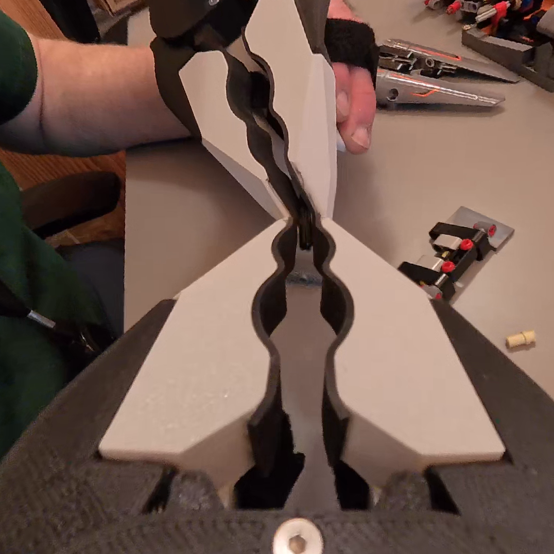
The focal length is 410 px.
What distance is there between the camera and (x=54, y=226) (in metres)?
0.486

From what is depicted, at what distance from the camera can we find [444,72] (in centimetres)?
28.6

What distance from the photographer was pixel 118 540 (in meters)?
0.052

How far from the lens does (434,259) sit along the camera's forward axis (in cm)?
20.7

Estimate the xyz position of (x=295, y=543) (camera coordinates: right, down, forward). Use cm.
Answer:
(0.3, 3.3, 5.4)

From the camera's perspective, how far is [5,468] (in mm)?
65

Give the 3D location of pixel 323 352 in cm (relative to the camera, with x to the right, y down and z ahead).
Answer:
(2.5, 3.8, 21.2)

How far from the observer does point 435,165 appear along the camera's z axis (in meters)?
0.258

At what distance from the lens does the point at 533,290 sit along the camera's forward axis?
19.2 centimetres

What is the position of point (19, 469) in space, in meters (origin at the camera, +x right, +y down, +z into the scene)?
(-0.037, 0.028, 0.065)

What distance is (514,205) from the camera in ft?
0.726

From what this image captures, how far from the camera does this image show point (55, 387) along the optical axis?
24.3 centimetres
